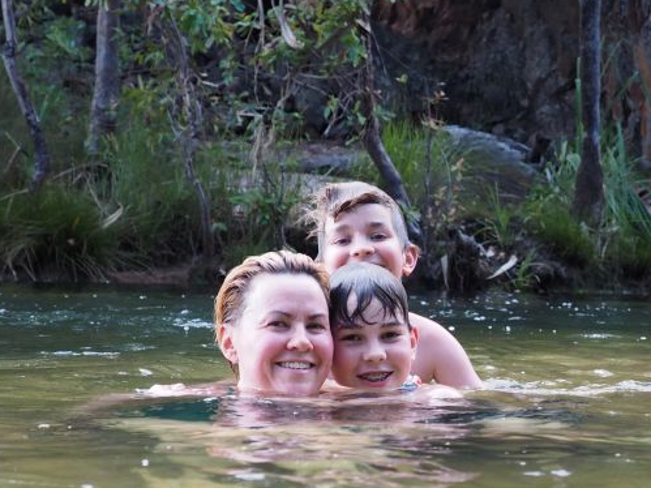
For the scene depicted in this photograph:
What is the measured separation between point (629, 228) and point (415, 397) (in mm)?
7434

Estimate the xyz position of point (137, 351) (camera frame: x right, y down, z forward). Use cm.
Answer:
(-82, 47, 745)

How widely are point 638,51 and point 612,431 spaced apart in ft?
34.4

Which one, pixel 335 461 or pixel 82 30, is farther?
pixel 82 30

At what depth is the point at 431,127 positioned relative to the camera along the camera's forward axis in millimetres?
11679

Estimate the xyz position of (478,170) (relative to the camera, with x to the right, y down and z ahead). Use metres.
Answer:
(1.20, -0.58, 13.16)

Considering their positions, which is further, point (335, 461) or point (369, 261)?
point (369, 261)

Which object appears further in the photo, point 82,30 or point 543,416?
point 82,30

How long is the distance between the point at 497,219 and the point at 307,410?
7.36 metres

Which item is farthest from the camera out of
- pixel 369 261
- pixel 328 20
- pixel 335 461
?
pixel 328 20

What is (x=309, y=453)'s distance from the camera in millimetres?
3854

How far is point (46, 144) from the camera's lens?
12.2 meters

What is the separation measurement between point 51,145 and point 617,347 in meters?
5.87

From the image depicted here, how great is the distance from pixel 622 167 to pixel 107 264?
4035mm

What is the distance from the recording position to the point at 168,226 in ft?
39.5

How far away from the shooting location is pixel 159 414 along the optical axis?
4763 mm

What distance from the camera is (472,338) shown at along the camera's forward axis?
8.25 m

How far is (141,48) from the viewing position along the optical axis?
12954mm

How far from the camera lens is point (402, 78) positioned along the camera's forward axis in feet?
34.7

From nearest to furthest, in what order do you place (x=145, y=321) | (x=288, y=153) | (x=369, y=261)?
(x=369, y=261) → (x=145, y=321) → (x=288, y=153)

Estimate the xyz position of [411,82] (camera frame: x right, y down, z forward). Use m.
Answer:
(0.90, -1.68, 17.48)

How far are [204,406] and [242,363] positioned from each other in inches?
9.8

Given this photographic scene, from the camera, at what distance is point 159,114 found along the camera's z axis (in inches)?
442
